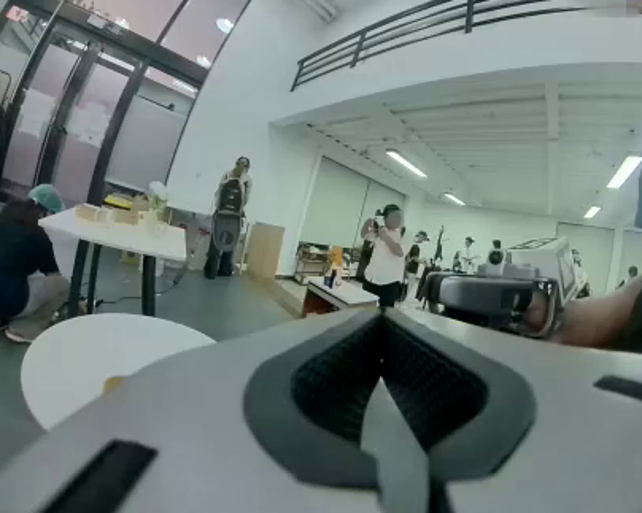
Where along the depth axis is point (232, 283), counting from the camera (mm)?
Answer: 2887 mm
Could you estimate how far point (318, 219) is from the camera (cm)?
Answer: 455.7 cm
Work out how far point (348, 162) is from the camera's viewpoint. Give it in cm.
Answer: 445.2 cm
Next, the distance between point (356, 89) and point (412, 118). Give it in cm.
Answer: 86.4 cm
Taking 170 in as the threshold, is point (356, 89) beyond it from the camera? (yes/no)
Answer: No
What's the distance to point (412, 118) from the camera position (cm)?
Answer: 231.4 cm
